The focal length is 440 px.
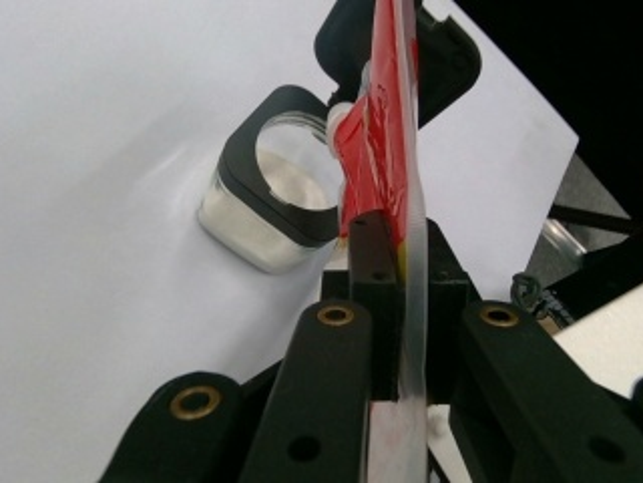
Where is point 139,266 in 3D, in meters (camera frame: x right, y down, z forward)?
(-0.105, 0.015, 0.257)

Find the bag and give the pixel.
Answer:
(380, 121)

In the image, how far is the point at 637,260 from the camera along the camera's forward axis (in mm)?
468

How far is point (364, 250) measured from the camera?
0.304ft

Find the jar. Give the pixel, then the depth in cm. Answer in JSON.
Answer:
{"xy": [268, 216], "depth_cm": 22.1}

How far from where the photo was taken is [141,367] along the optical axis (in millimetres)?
243

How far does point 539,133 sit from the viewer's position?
0.456 m

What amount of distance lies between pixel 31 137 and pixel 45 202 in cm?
3.9

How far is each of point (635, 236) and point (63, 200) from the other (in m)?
0.534

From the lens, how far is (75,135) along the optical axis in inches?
10.36

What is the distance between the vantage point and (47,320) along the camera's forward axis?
232 mm

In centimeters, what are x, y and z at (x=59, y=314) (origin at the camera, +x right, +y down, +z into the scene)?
(-13.8, 3.9, 23.5)

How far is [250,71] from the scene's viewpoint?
328mm

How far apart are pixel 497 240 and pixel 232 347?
0.253 metres

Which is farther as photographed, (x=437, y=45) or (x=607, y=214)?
(x=607, y=214)

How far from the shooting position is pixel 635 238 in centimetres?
45.9

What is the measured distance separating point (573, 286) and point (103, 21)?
0.575 meters

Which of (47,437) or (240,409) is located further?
(47,437)

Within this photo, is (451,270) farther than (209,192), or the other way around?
(209,192)
